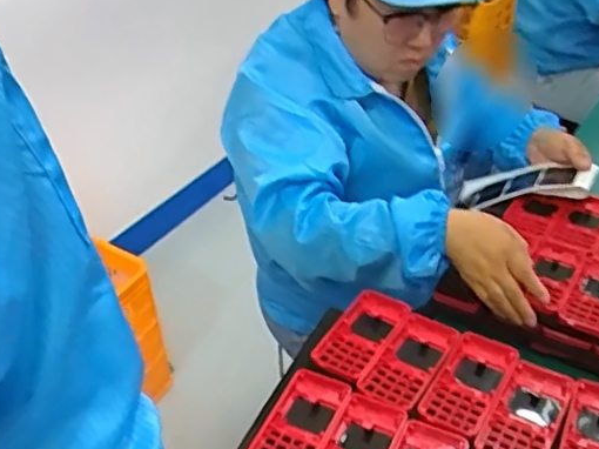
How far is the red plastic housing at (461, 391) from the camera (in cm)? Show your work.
Edge pixels: (494, 340), (443, 428)
Actual size ~ 10.4 cm
Size in the image = sqrt((494 - 443)**2 + (428 - 340)**2) = 102 px
Focal length ~ 680 px
Distance = focal length * actual size / size in the image = 680 * 10.4 / 102 = 69.3 cm
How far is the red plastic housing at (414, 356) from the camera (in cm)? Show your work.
Edge pixels: (435, 320), (381, 401)
Actual size ~ 10.3 cm
Size in the image = sqrt((435 - 381)**2 + (401 - 320)**2) = 97 px
Distance = focal length * actual size / size in the image = 680 * 10.3 / 97 = 72.2 cm
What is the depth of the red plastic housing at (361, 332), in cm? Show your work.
Edge pixels: (390, 297), (329, 373)
Actual size ~ 10.7 cm
Size in the image = sqrt((390 - 329)**2 + (373 - 297)**2) = 97 px
Distance = focal length * actual size / size in the image = 680 * 10.7 / 97 = 75.0 cm
